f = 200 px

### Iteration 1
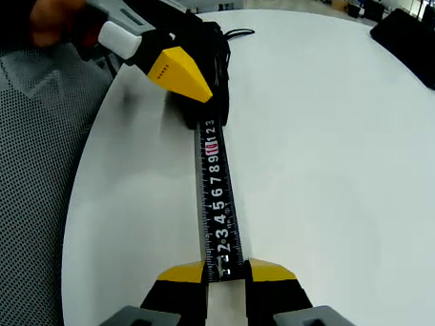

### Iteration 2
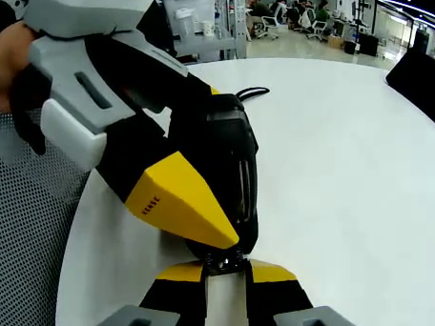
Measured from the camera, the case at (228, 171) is 9.3 cm away.
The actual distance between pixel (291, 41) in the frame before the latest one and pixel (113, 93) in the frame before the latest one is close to 30.0 cm.
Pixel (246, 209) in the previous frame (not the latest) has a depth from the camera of 14.5 cm.
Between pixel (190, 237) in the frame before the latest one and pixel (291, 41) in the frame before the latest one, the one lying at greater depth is pixel (291, 41) in the frame before the latest one.
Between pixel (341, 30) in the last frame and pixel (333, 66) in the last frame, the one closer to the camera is pixel (333, 66) in the last frame.
